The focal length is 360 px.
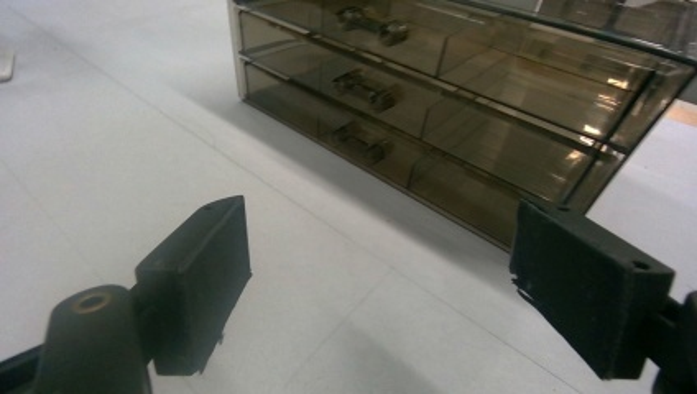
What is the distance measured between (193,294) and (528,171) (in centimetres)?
14.4

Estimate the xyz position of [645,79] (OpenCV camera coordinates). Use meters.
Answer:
(0.097, -0.038, 0.116)

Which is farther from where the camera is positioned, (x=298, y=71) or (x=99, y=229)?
(x=298, y=71)

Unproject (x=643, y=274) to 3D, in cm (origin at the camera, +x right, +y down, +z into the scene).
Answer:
(5.2, 1.4, 6.3)

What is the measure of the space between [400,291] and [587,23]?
0.125m

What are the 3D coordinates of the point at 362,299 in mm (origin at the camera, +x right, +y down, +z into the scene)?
(6, 46, 157)

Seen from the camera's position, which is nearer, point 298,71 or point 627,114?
point 627,114

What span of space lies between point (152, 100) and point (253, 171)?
11.9 centimetres

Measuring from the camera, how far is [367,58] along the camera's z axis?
181 mm

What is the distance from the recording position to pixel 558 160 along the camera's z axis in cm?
14.6

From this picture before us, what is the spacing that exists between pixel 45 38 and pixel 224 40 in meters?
0.159

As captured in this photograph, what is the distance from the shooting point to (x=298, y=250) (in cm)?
17.4

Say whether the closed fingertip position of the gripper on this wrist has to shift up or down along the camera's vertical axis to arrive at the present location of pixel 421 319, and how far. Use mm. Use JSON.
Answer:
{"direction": "down", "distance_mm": 46}

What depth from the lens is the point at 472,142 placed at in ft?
0.548

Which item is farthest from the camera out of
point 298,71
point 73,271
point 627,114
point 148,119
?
point 148,119

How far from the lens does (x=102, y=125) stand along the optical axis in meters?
0.239

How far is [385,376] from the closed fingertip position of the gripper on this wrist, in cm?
6.6

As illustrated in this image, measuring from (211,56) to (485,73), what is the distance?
0.274 m

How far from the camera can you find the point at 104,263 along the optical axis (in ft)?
0.524

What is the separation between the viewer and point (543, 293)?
0.084 meters

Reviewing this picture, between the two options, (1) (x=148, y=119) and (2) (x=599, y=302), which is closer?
(2) (x=599, y=302)

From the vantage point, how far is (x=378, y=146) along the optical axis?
0.205 metres

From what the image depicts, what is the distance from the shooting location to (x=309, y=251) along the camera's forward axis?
17.4 centimetres

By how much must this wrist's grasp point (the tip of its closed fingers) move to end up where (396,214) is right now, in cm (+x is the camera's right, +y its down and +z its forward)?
(1.8, 0.3, 8.5)

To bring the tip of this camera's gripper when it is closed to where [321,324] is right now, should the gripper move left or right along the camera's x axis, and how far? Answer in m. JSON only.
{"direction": "left", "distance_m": 0.020}

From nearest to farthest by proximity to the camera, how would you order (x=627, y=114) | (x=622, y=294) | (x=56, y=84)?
(x=622, y=294) < (x=627, y=114) < (x=56, y=84)

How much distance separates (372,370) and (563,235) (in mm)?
90
